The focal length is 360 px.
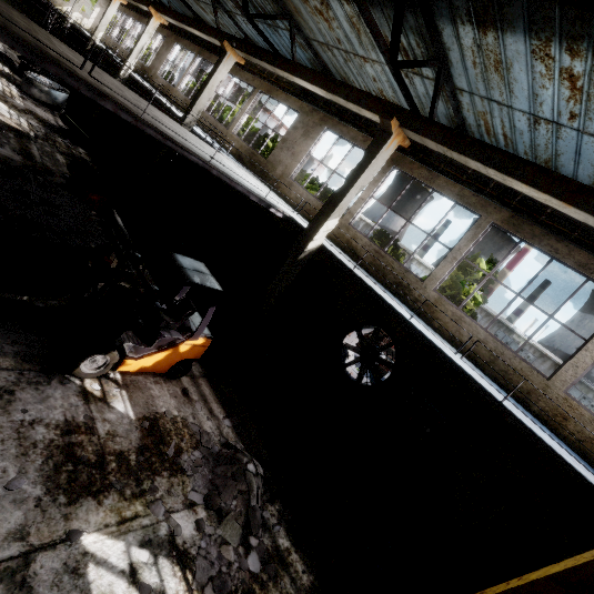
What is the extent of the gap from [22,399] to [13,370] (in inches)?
22.9

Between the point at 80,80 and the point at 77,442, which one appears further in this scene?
the point at 80,80

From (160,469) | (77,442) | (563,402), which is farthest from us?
(563,402)

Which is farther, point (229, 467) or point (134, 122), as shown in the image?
point (134, 122)

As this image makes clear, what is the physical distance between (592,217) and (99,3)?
156 ft

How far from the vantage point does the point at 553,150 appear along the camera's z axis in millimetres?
8652

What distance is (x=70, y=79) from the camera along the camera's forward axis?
249 inches

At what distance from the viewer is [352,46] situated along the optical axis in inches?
443

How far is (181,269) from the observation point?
6.84 m

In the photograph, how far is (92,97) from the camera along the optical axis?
21.9 feet

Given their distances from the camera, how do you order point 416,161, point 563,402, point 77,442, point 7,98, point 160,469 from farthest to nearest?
point 7,98, point 416,161, point 563,402, point 160,469, point 77,442

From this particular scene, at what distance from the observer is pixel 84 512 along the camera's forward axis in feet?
15.7

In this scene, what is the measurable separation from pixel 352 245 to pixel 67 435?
1000cm

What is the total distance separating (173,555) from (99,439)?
203cm

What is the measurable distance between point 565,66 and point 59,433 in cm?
1049

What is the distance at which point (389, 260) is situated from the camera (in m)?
11.9

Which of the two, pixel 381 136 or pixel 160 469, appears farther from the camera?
pixel 381 136

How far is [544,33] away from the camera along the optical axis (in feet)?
19.5

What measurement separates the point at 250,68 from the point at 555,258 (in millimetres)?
17591

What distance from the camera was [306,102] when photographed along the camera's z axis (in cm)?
1568

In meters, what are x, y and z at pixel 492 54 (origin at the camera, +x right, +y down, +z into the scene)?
(4.16, -5.16, 7.24)

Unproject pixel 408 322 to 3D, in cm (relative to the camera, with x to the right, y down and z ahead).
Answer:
(269, 60, 858)

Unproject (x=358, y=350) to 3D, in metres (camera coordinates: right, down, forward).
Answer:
(2.06, 1.76, 11.98)
